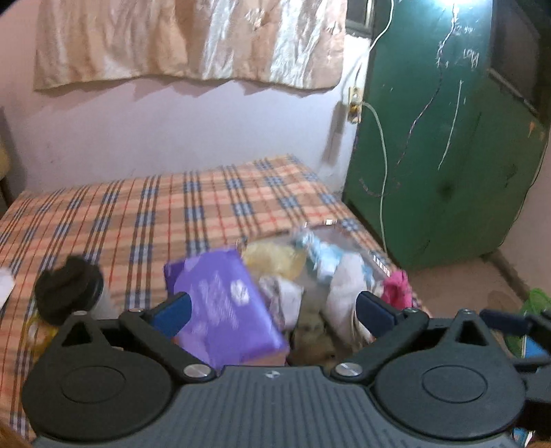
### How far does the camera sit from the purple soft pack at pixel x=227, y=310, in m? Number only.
0.243

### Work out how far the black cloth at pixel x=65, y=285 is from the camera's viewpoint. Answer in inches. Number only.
7.1

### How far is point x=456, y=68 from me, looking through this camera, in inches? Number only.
19.6

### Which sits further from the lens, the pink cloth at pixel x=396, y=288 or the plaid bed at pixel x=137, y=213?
plaid bed

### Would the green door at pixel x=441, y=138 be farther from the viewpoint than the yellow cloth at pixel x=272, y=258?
yes

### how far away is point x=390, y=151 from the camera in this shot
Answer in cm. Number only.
90.3

